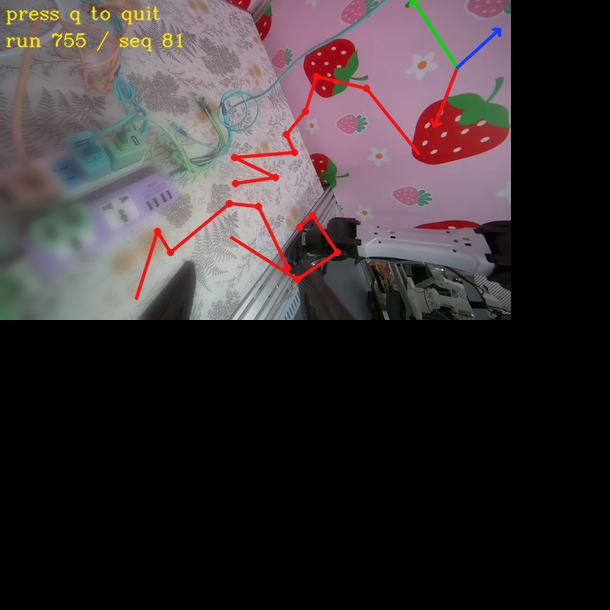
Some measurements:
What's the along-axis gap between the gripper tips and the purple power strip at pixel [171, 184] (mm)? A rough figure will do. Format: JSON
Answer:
{"estimate_mm": 184}
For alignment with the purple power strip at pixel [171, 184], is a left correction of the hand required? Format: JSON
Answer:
{"estimate": true}
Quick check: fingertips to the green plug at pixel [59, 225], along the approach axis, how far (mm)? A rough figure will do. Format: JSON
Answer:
{"estimate_mm": 65}
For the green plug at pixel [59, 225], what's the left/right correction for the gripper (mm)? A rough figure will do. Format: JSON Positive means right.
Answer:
{"right_mm": -171}
